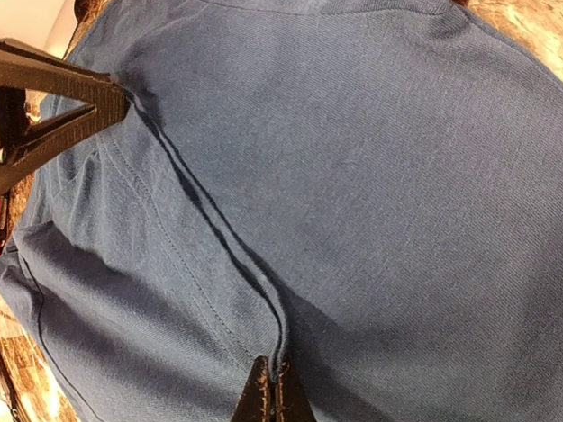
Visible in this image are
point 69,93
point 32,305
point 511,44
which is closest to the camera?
point 511,44

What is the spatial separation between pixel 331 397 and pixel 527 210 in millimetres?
83

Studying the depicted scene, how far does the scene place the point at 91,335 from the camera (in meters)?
0.14

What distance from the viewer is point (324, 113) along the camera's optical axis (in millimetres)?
96

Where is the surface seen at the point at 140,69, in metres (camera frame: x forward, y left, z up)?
(0.137, 0.073, 0.074)

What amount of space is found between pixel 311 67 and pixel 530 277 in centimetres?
9.4

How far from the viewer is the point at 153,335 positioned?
116 millimetres

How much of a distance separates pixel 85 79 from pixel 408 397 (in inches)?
6.87

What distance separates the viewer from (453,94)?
7.7cm

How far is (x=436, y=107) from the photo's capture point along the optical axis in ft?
0.26

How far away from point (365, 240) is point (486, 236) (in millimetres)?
36

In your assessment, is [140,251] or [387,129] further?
[140,251]

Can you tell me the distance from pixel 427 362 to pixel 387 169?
0.191ft

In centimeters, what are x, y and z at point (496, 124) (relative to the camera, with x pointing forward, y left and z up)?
(7.1, -6.1, 2.4)

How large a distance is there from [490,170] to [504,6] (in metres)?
0.06

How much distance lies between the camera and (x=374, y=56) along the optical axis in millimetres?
88

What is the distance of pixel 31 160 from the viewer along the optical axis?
10.8 cm

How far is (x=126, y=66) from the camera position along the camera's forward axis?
0.472 ft

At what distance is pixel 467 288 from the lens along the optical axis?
7.3 centimetres

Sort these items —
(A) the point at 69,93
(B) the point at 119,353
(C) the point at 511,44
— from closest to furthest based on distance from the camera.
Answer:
(C) the point at 511,44, (A) the point at 69,93, (B) the point at 119,353

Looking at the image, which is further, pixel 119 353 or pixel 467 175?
pixel 119 353

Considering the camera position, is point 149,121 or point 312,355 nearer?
point 312,355

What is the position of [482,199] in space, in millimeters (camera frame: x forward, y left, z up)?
(73, -55, 3)
